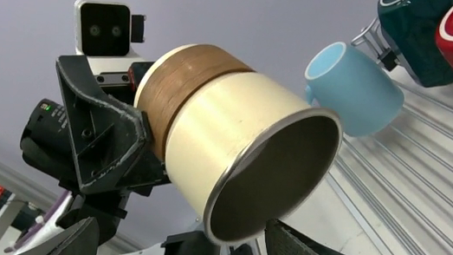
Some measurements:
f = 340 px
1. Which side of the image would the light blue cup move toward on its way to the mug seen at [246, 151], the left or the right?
left
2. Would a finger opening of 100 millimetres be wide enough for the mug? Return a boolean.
True
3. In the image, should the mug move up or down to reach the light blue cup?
up
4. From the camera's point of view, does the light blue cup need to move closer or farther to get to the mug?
closer
